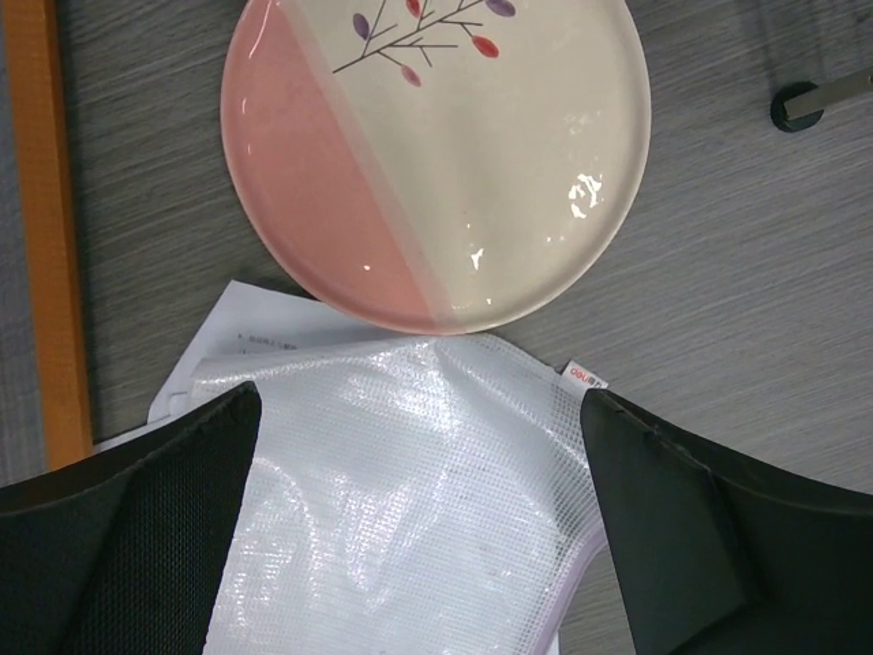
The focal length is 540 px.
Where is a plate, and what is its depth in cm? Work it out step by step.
Position in the image: (434, 156)
Opposite edges: (229, 167), (643, 167)
Size in pixels = 643 - 229 = 414 px
Real size ~ 20.9 cm
Distance from the camera = focal length * real size / size in pixels = 540 * 20.9 / 414 = 27.3 cm
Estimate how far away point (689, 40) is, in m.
0.27
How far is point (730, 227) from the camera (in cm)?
28.2
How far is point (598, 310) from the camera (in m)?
0.29
